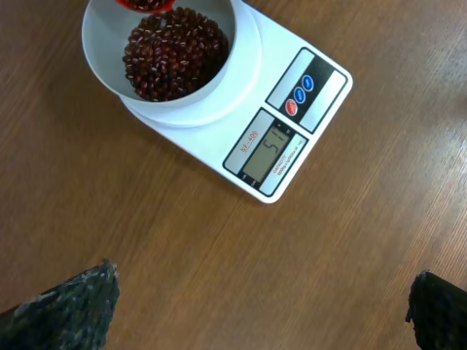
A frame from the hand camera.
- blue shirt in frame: nope
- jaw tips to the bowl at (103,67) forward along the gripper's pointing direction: 19.2cm
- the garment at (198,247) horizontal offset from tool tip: no garment in view
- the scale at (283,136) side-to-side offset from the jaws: right: 1.4cm
